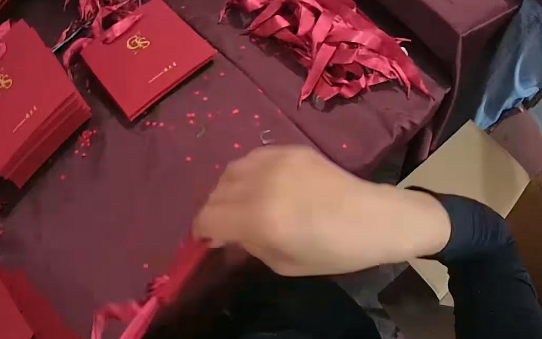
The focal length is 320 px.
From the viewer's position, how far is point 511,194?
48.4cm

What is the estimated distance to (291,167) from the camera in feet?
0.59

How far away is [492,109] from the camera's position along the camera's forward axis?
762mm

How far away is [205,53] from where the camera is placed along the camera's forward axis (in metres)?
0.41

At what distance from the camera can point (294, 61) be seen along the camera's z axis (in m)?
0.43

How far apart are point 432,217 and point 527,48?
67.8 centimetres

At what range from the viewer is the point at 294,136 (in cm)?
38.5

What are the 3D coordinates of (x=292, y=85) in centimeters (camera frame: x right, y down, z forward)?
(2.8, -11.1, 41.3)

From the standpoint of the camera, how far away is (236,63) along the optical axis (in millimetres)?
422

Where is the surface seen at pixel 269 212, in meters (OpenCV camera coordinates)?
(-0.001, 0.023, 0.169)

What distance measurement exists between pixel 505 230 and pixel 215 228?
11.21 inches

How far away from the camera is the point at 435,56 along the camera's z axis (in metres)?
0.47

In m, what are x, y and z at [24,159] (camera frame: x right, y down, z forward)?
(-0.300, -0.023, 0.310)

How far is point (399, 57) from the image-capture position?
0.43m
